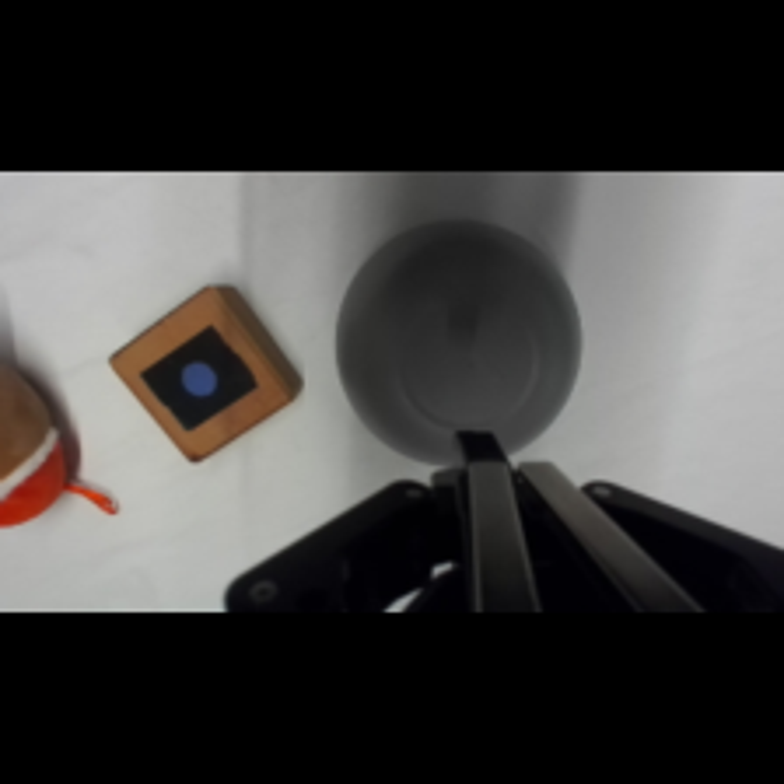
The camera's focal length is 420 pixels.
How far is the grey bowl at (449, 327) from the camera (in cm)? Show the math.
Physical span ≈ 15.5 cm
Opposite edges: (337, 344), (579, 344)
Span in pixels = 579 - 337 = 242 px
Distance = focal length × physical span / span in pixels = 420 × 15.5 / 242 = 26.9 cm
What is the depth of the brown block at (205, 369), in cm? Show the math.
Physical span ≈ 8.7 cm
Opposite edges: (168, 320), (250, 429)
Span in pixels = √((250 - 168)² + (429 - 320)²) = 136 px
Distance = focal length × physical span / span in pixels = 420 × 8.7 / 136 = 26.9 cm
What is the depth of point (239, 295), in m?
0.300
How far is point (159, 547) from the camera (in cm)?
35.2
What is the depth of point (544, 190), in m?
0.290
